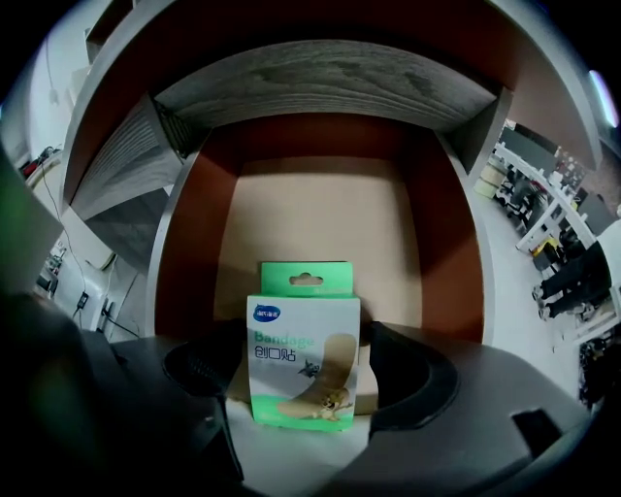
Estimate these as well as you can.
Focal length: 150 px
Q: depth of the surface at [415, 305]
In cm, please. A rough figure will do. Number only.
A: 9
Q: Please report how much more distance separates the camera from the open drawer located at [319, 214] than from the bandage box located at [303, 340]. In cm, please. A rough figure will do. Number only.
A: 3
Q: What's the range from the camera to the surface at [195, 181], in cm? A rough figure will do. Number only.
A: 8
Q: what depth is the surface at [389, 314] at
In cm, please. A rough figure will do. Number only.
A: 10
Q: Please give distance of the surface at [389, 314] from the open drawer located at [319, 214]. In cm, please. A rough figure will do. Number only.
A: 9
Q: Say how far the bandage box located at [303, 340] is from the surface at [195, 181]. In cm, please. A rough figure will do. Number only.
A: 13
